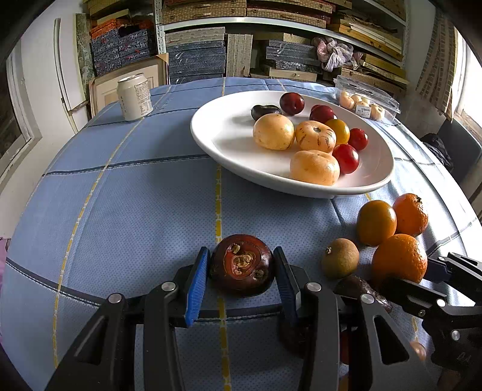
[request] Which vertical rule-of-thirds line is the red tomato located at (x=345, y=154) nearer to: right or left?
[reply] right
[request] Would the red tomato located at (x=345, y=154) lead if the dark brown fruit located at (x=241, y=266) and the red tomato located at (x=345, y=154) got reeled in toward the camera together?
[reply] no
